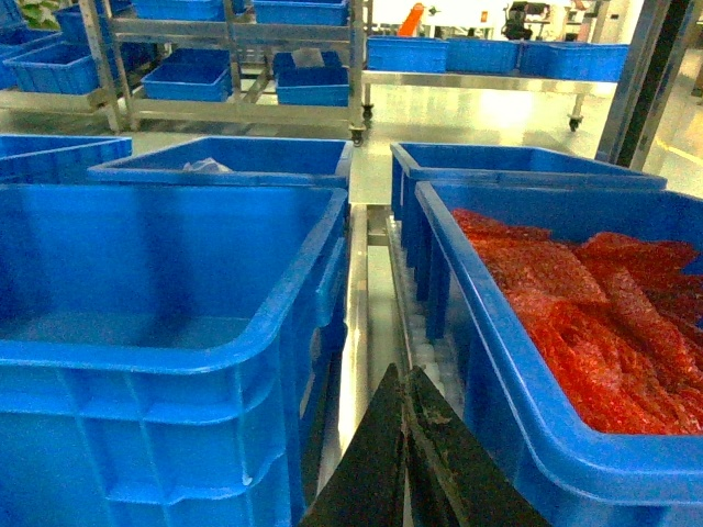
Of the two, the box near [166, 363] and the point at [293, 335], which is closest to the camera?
The box near [166, 363].
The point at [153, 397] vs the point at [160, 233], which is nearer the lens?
The point at [153, 397].
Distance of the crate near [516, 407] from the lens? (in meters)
~0.176 metres.
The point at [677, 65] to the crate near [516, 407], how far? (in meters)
~0.842 metres.
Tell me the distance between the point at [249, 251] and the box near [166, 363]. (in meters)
~0.337 metres.
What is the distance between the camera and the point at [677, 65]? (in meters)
~0.743 metres.
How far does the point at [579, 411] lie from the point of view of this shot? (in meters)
~0.269 metres.
